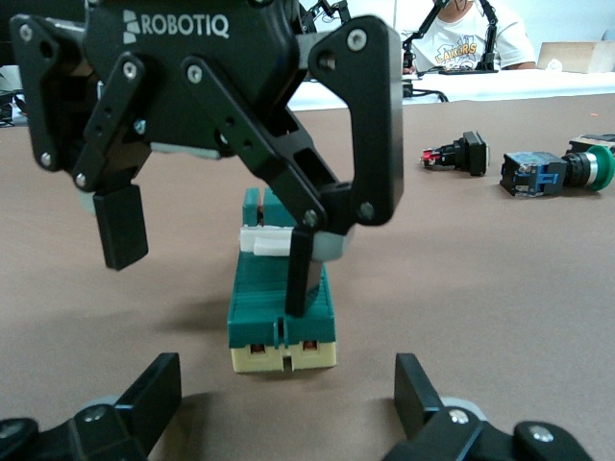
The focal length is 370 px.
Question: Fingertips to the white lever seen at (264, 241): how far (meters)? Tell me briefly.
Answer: I'd put it at 0.060 metres.

